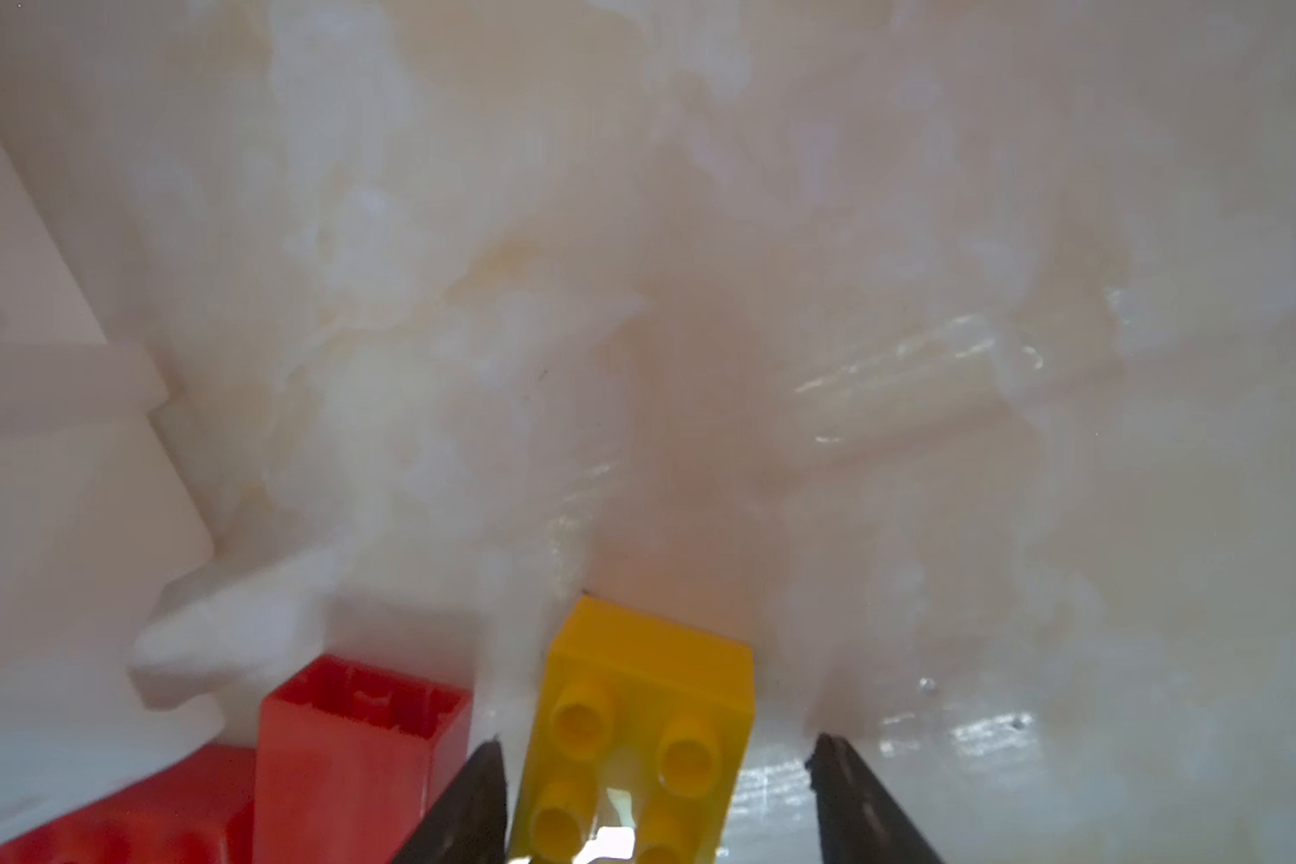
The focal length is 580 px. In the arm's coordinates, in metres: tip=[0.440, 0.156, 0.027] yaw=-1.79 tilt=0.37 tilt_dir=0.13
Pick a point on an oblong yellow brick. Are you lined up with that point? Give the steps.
Oblong yellow brick: pixel (635, 791)
Spot straight below the gripper: (656, 783)
Gap right in the image ≈ -0.003 m
Gap up in the image ≈ 0.003 m
Image right, in the arm's axes = (cos(yaw), sin(yaw)) = (cos(-1.79), sin(-1.79)) = (-0.217, -0.976)
Image up, in the arm's axes = (-sin(yaw), cos(yaw)) = (0.976, -0.217)
Move = gap right × image right + gap up × image up = -0.003 × (-0.217, -0.976) + 0.003 × (0.976, -0.217) = (0.004, 0.002) m
Goal = tip + move = (0.440, 0.156) + (0.004, 0.002) = (0.444, 0.158) m
Distance to move = √(0.004² + 0.002²) = 0.004 m
Lined up (within 0.02 m)? 0.004 < 0.02, so yes
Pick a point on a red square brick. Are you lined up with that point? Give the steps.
Red square brick: pixel (349, 800)
Spot straight below the gripper: (656, 783)
Gap right in the image ≈ -0.051 m
Gap up in the image ≈ -0.005 m
Image right, in the arm's axes = (cos(yaw), sin(yaw)) = (cos(-1.79), sin(-1.79)) = (-0.217, -0.976)
Image up, in the arm's axes = (-sin(yaw), cos(yaw)) = (0.976, -0.217)
Move = gap right × image right + gap up × image up = -0.051 × (-0.217, -0.976) + (-0.005) × (0.976, -0.217) = (0.006, 0.051) m
Goal = tip + move = (0.440, 0.156) + (0.006, 0.051) = (0.446, 0.207) m
Distance to move = √(0.006² + 0.051²) = 0.051 m
Lined up (within 0.02 m)? 0.051 ≥ 0.02, so no
